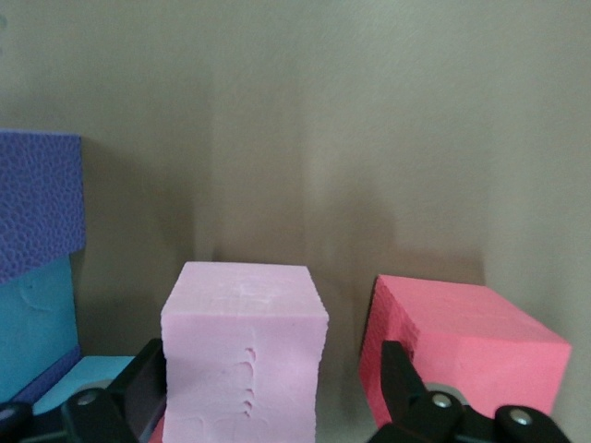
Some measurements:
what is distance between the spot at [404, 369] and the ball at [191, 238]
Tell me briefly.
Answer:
I can't find the ball in this picture.
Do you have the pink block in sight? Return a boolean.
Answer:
True
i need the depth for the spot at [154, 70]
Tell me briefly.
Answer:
Looks like 175 mm.
